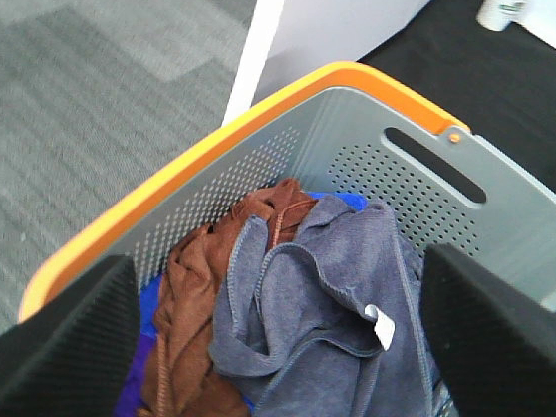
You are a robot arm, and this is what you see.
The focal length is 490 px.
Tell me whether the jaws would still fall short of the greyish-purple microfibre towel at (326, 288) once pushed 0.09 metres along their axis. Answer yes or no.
yes

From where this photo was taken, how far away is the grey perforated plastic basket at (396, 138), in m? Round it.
0.51

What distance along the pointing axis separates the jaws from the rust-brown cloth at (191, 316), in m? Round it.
0.22

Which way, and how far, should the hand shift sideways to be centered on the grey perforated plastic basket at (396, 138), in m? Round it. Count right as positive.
0.13

